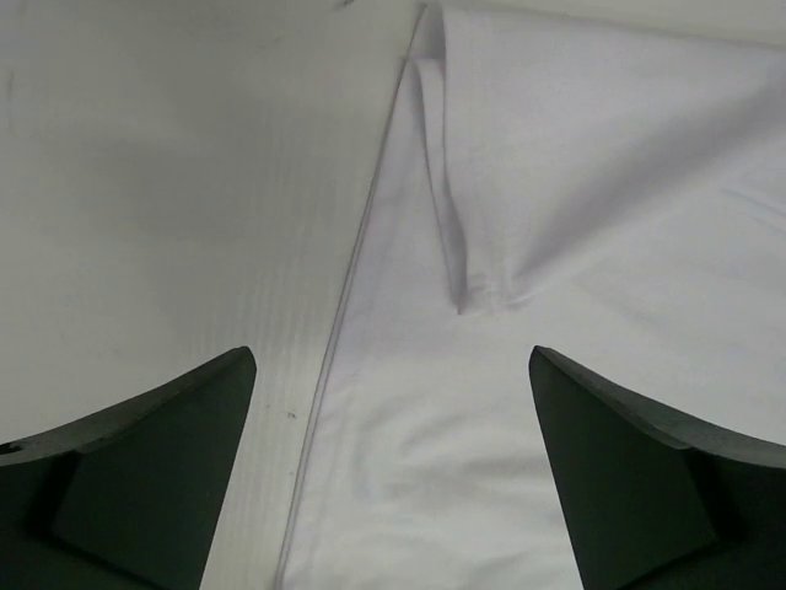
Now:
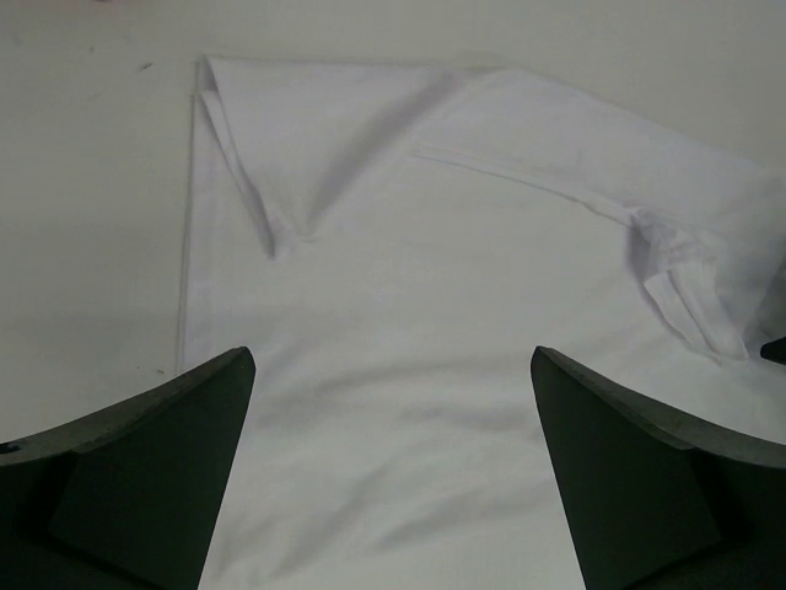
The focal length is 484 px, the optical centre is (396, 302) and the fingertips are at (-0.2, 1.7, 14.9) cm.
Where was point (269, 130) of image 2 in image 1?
[498, 131]
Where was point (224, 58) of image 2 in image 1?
[462, 6]
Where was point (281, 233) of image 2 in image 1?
[478, 293]
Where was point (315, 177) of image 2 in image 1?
[542, 213]
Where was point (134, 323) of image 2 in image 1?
[272, 360]
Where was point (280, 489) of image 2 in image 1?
[394, 559]
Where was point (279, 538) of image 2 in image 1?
out of view
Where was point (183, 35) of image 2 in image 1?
out of view
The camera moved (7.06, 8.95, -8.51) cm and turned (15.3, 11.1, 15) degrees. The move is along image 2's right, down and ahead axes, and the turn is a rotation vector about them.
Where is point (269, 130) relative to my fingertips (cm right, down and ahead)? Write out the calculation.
In image 1: (498, 131)
Lens distortion: small
With the camera's turn undone = (498, 131) rotated by (-15.3, -11.1, -15) degrees = (372, 260)
Parallax in y = 260 - 130 = 130 px
Pixels from centre = 260 - 302 = -42 px
Depth = (focal length * move down - pixels from centre * move ahead) / parallax = (484 * 8.95 - (-42) * (-8.51)) / 130 = (4331.8 - 357.42) / 130 = 3974.38 / 130 = 30.6 cm
Right of the camera = (x - centre x) * depth / focal length = (269 - 396) * 30.6 / 484 = -8.0 cm
Down from the camera = (y - centre y) * depth / focal length = (130 - 302) * 30.6 / 484 = -10.9 cm
From the fingertips = (right, down, depth) - fingertips = (-8.0, -10.9, 30.6) - (-0.2, 1.7, 14.9) = (-7.8, -12.6, 15.7) cm
Between the fingers? no
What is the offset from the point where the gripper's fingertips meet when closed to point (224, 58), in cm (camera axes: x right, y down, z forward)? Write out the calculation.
In image 1: (462, 6)
Lens distortion: small
With the camera's turn undone = (462, 6) rotated by (-15.3, -11.1, -15) degrees = (312, 165)
Parallax in y = 165 - 58 = 107 px
Pixels from centre = 165 - 302 = -137 px
Depth = (focal length * move down - pixels from centre * move ahead) / parallax = (484 * 8.95 - (-137) * (-8.51)) / 107 = (4331.8 - 1165.87) / 107 = 3165.93 / 107 = 29.6 cm
Right of the camera ≈ -10.7 cm
Down from the camera ≈ -15.2 cm
From the fingertips = (right, down, depth) - fingertips = (-10.7, -15.2, 29.6) - (-0.2, 1.7, 14.9) = (-10.5, -16.9, 14.7) cm
Between the fingers? no
